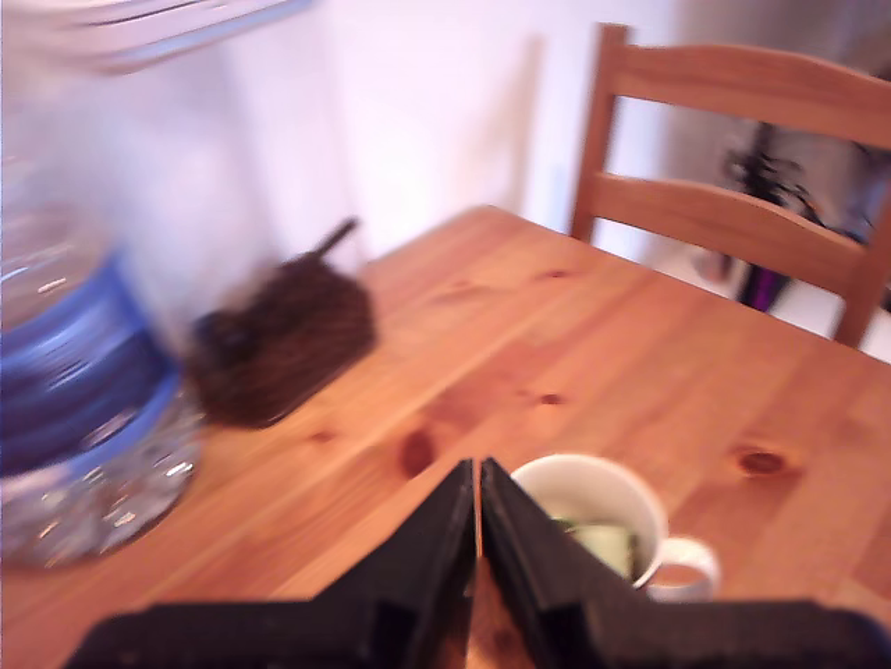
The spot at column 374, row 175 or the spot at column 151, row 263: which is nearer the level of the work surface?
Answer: spot at column 374, row 175
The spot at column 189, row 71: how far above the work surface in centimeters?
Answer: 22.2
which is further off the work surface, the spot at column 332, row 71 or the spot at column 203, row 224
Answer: spot at column 332, row 71
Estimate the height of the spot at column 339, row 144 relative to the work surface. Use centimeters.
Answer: 13.2
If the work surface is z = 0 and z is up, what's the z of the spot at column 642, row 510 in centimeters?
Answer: 6.9
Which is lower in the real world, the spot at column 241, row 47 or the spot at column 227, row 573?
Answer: spot at column 227, row 573
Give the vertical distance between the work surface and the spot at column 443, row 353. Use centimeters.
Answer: 0.0
